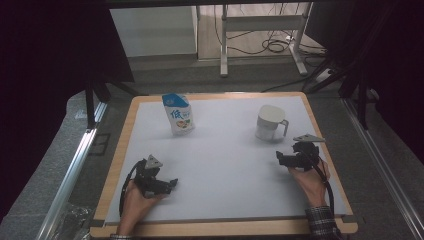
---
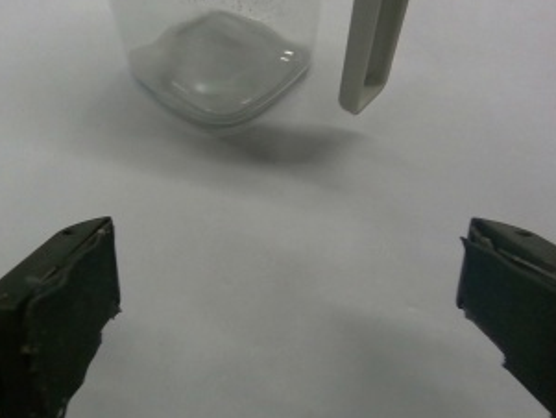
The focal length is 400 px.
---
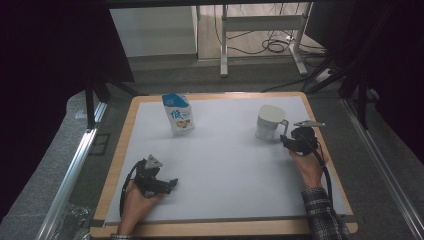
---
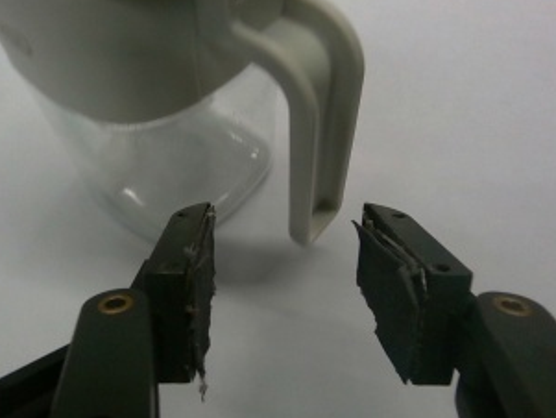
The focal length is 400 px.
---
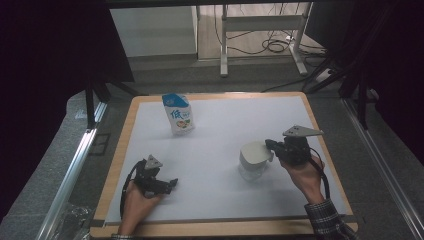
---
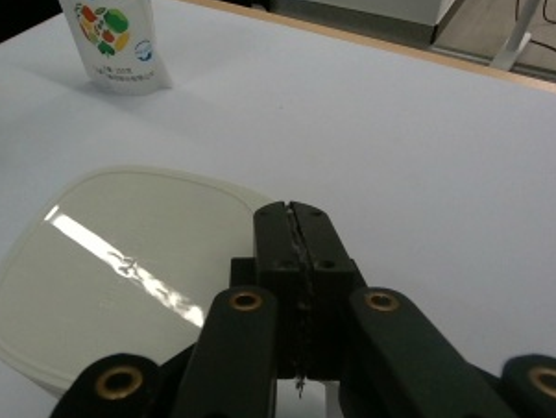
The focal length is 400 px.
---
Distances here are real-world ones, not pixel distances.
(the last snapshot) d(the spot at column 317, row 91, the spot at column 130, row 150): 17.3 centimetres
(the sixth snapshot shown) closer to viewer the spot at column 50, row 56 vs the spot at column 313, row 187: the spot at column 313, row 187
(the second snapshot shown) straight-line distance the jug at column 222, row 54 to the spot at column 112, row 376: 15.0 centimetres
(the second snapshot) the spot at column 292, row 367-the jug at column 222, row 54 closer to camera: the spot at column 292, row 367
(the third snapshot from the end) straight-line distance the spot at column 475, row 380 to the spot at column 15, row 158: 20.2 centimetres
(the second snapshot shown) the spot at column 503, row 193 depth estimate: 16.1 centimetres
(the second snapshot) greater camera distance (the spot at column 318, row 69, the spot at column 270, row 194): the spot at column 318, row 69
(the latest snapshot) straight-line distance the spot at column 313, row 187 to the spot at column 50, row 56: 34.0 centimetres
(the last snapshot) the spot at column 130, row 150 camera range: 32.4 centimetres
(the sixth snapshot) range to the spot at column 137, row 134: 33.7 centimetres
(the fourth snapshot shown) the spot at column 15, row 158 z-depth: 18.3 centimetres
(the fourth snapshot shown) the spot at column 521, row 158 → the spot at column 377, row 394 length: 13.2 centimetres
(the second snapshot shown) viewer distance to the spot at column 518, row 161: 17.0 centimetres
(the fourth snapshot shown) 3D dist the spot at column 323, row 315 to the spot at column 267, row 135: 9.1 centimetres
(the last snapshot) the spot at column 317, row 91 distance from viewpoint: 36.8 centimetres
